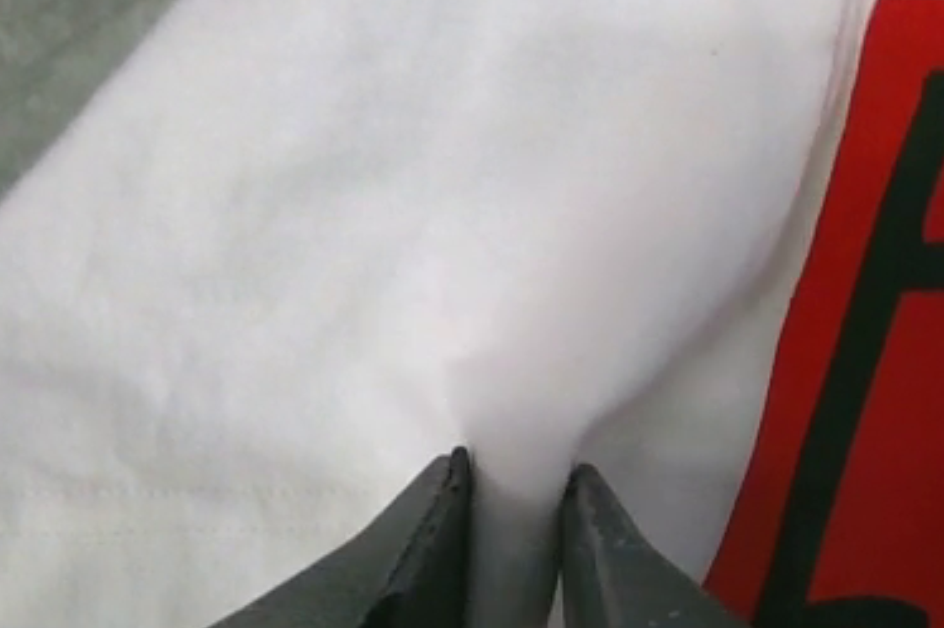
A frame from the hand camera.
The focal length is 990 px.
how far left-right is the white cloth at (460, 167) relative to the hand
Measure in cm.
left by 1.0

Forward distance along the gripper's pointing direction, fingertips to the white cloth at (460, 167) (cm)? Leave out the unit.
4.8

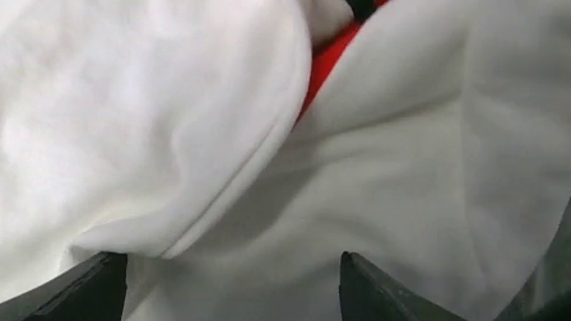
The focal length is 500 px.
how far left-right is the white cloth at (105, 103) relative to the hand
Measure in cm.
left by 3.9

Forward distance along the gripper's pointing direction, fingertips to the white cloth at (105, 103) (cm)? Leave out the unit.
3.8

